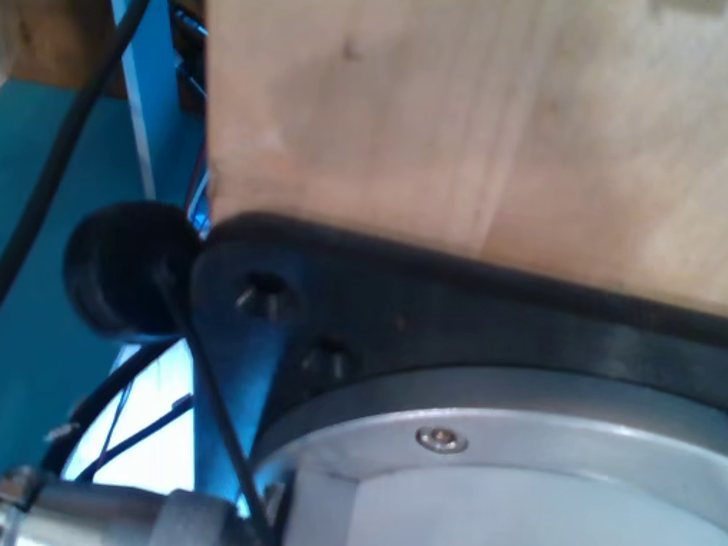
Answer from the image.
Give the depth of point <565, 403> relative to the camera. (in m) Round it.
Somewhere near 0.13 m.
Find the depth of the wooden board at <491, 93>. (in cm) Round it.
It's roughly 11 cm from the lens.
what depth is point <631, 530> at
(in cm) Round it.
Roughly 14 cm from the viewpoint.
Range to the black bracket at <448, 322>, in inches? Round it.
Roughly 5 in from the viewpoint.
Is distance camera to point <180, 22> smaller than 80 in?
Yes.
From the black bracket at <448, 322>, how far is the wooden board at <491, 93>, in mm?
Looks like 39 mm.
